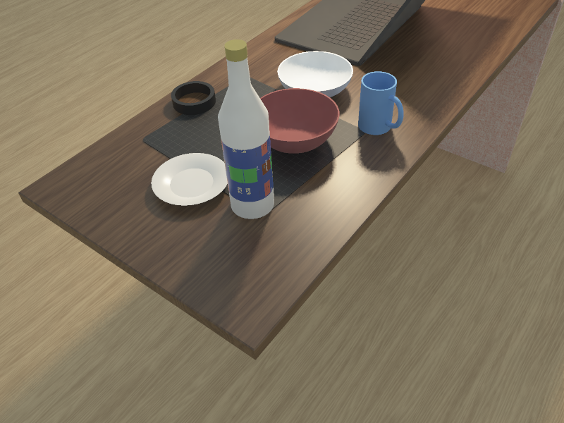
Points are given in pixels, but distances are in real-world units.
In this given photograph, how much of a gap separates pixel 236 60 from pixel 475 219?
1.259 m

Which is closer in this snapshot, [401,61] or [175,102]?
[175,102]

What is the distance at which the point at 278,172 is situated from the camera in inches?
39.35

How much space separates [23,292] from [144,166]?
0.847 meters

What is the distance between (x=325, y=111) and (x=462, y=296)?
78.4 cm

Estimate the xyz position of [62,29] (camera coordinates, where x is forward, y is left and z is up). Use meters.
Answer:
(2.803, 1.139, 0.942)

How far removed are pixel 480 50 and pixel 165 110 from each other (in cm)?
75.0

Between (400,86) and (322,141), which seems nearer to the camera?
(322,141)

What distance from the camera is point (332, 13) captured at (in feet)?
4.646

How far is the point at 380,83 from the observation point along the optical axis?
1055mm

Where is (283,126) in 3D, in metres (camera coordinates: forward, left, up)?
(1.087, -0.002, 0.171)

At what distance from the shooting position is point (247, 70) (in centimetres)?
75.3

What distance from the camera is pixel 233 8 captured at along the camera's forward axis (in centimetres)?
289.9

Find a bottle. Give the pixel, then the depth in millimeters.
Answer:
(245, 139), 798 millimeters

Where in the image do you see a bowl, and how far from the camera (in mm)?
[299,119], 1092 mm

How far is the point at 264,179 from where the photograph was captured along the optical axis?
2.846ft

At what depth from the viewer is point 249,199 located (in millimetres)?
886

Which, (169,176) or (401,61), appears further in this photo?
(401,61)

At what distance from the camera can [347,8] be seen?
56.53 inches
